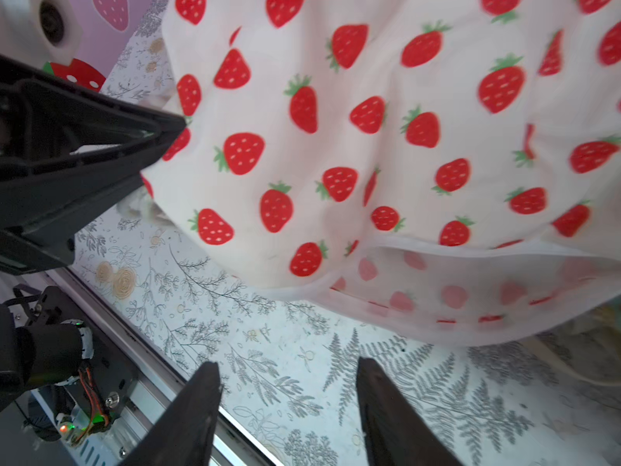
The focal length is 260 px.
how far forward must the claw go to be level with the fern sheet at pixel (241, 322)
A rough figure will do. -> The axial distance from the jaws to the fern sheet at pixel (241, 322) is 15 centimeters.
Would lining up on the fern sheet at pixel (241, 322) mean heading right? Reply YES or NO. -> NO.
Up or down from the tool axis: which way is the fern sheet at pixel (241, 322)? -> In gripper coordinates, the vertical direction toward the fern sheet at pixel (241, 322) is down.
